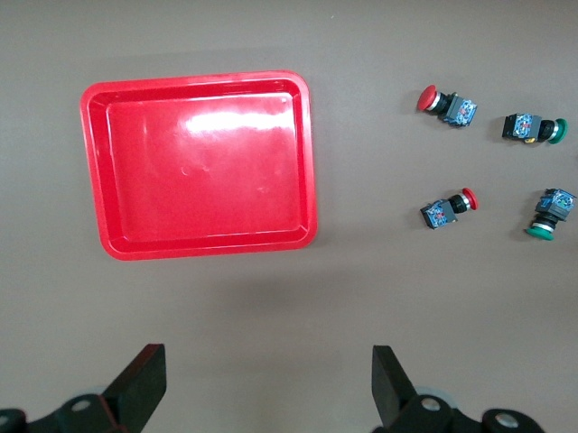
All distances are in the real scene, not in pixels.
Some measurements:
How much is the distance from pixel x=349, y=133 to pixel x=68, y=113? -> 0.430 m
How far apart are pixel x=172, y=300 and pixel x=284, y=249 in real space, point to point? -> 0.209 m
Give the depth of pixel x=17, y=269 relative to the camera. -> 0.565 m
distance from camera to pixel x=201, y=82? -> 0.498 m
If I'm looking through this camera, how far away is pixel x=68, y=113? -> 0.528 m
